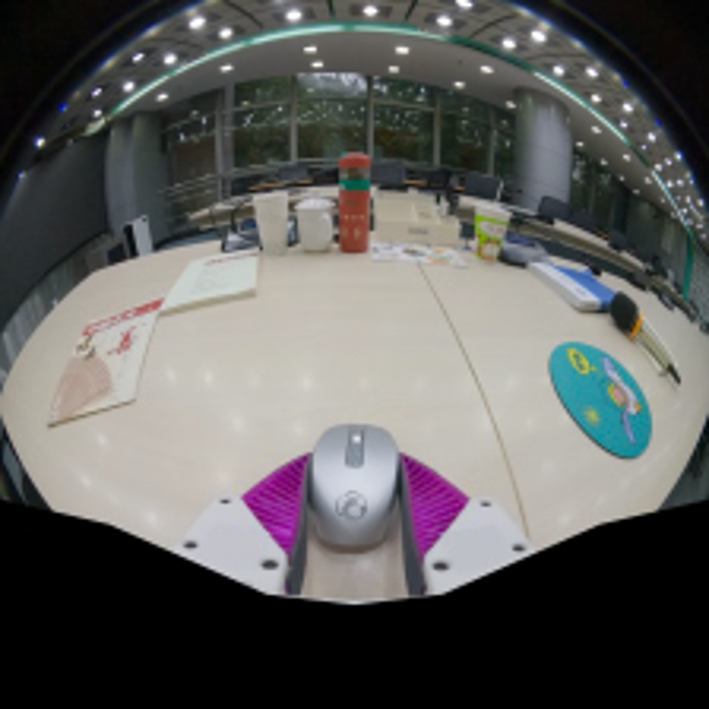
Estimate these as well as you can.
Question: How much further away from here is pixel [235, 457] than pixel [536, 542]?
A) 5 in
B) 3 in
Answer: B

Question: depth of pixel [545, 479]
[inches] A rough figure will do.
Answer: 7 in

Question: How much farther off is pixel [232, 172] than pixel [197, 365]?
A) 140 in
B) 66 in
Answer: A

Question: Depth estimate for pixel [371, 492], please.
A) 5 in
B) 9 in
Answer: A

